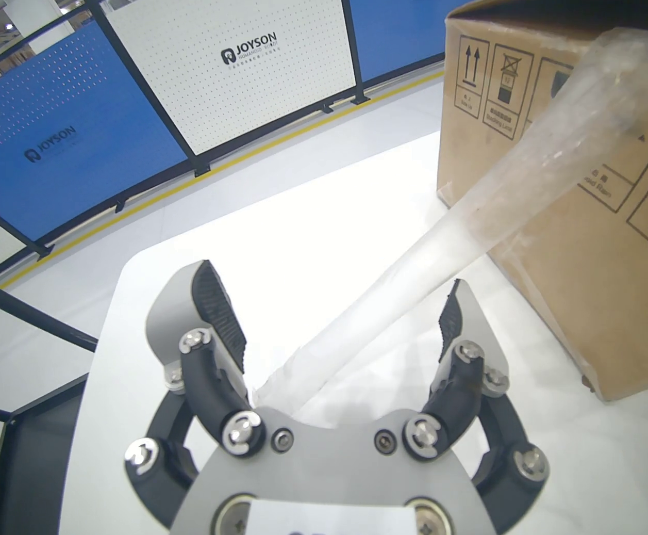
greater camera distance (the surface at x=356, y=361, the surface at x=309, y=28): The surface at x=309, y=28.
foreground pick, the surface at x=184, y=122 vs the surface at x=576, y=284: The surface at x=576, y=284.
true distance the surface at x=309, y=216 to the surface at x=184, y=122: 204 cm.
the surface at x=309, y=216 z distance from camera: 33 cm.
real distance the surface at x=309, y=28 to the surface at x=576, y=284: 236 cm.
